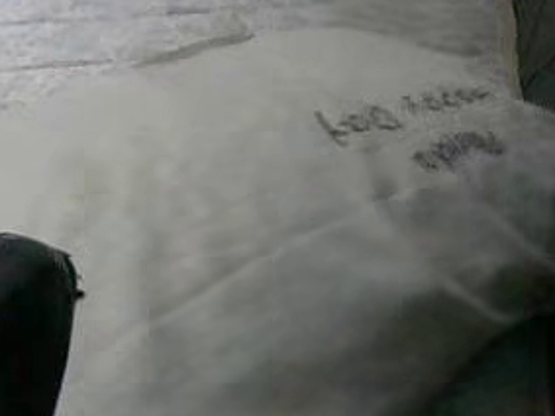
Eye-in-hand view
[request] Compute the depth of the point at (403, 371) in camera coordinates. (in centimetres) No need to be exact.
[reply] About 41 cm
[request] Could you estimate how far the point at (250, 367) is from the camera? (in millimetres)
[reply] About 350 mm
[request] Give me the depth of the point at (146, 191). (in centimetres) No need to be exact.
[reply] About 40 cm
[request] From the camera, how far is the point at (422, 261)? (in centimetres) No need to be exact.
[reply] About 43 cm
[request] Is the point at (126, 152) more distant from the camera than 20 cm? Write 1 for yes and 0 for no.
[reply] 1
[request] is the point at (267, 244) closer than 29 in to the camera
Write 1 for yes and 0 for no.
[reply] 1
